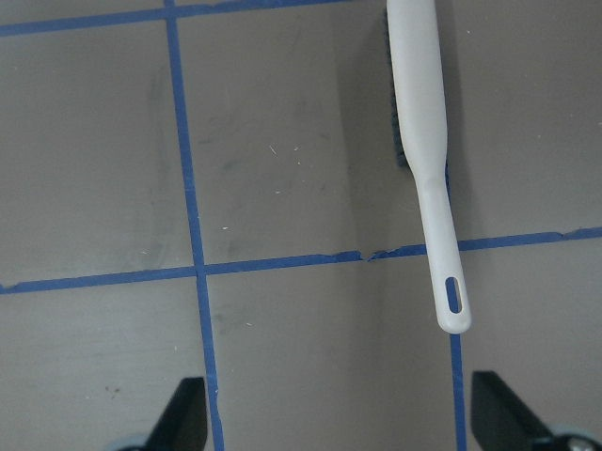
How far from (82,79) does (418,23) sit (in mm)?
299

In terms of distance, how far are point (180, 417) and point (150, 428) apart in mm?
360

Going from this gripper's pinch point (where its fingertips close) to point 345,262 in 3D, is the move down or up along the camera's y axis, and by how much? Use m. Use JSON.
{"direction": "up", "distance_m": 0.024}

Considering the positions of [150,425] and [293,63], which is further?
[150,425]

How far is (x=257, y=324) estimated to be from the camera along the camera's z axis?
42.0 cm

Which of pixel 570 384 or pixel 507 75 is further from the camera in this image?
pixel 570 384

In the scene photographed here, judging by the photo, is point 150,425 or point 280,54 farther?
point 150,425

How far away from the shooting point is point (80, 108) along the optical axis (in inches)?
15.80

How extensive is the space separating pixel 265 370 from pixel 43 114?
0.318 metres

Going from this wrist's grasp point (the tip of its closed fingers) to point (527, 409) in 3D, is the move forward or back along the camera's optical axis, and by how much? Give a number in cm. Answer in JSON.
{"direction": "back", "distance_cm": 4.2}

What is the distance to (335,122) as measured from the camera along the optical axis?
1.327ft

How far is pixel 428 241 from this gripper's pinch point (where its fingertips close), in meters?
0.213

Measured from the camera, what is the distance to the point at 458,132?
40.5 centimetres

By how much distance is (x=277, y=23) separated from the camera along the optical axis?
0.396 metres

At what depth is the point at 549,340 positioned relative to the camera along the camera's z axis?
1.386 ft

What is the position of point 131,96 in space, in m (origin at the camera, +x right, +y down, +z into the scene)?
(-0.157, -0.120, 0.401)

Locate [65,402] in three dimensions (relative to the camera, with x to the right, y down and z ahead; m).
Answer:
(-0.231, 0.172, 0.424)

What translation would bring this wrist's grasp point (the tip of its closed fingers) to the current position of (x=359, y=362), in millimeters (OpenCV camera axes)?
(44, 73, 263)

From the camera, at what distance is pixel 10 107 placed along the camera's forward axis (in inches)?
15.78

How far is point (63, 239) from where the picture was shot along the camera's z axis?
0.411 meters

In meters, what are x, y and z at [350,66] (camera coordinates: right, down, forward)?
(0.044, -0.148, 0.400)

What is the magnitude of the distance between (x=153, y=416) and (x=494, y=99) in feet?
1.457

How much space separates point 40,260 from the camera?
413mm

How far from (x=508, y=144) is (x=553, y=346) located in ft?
0.660

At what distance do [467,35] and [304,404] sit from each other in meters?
0.380
